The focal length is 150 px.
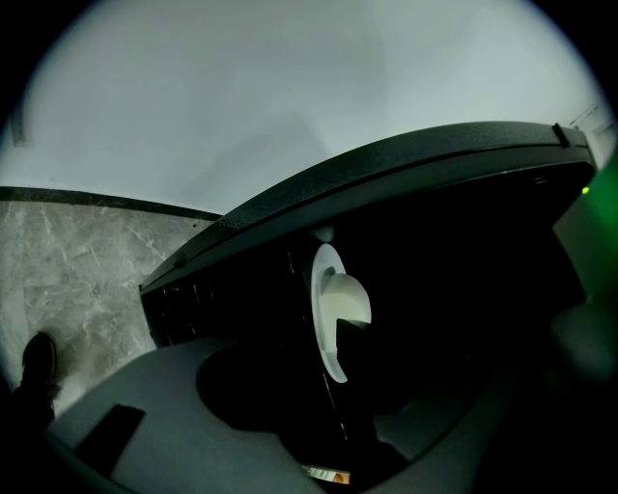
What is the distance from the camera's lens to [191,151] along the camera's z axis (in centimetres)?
28.8

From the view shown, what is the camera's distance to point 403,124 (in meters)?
0.373

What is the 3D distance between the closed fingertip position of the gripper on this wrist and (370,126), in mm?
561

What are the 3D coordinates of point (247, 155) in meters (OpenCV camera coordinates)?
(-0.195, -0.285, 0.385)

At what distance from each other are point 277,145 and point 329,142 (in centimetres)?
17.4

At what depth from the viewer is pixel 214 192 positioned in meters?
0.474

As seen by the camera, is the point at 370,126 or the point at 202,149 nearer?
the point at 202,149

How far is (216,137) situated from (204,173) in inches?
5.60

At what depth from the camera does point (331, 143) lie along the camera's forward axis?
429mm

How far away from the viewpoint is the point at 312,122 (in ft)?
1.098

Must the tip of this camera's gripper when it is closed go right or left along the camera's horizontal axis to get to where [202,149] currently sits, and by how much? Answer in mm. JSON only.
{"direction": "left", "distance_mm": 303}

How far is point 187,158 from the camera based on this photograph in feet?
0.984

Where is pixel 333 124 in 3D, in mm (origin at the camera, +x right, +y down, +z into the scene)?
(68, -370, 359)

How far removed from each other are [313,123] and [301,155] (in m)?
0.126

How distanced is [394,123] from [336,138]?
21.6 cm

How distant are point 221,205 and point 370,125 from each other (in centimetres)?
64.6

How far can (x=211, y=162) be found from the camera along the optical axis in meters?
0.353

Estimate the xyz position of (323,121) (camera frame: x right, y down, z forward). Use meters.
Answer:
(0.037, -0.365, 0.339)

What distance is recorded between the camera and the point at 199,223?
23.10 inches

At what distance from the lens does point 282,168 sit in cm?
48.6

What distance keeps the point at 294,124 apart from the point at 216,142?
0.704 ft
